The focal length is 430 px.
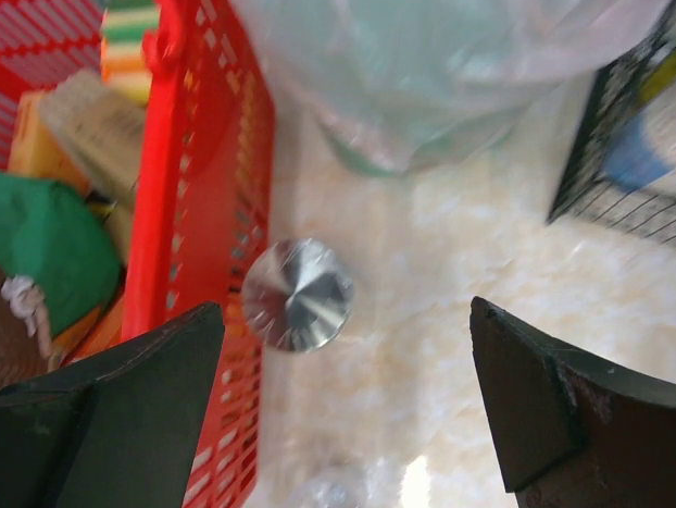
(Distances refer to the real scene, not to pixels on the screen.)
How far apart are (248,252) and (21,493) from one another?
11.75 inches

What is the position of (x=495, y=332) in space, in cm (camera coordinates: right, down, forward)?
(4.5, 2.3, 12.2)

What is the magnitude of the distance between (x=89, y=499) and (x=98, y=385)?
20 millimetres

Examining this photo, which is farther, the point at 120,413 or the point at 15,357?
the point at 15,357

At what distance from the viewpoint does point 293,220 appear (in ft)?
1.403

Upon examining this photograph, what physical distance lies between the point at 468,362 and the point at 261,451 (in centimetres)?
20.4

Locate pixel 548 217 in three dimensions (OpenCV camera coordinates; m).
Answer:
(0.191, -0.033, 0.381)

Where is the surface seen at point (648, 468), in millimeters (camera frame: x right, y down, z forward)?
(45, 31, 60)

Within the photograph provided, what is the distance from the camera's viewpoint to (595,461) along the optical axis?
0.073 meters

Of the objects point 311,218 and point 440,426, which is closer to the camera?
point 440,426

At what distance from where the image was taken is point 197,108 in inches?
9.88

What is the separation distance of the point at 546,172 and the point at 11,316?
43.6 centimetres

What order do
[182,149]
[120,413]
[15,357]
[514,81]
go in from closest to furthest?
[120,413], [514,81], [182,149], [15,357]

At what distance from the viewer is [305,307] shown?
0.248m

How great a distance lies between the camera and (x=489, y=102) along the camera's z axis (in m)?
0.202

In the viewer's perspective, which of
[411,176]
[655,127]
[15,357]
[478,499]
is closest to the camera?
[655,127]

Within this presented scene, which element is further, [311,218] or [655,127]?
[311,218]

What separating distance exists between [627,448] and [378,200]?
361 mm

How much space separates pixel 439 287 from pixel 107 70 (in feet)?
1.090

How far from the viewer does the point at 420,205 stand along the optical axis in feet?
1.335

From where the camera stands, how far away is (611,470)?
2.68 inches

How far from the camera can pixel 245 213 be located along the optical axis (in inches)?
13.58

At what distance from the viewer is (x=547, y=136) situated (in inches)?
15.62
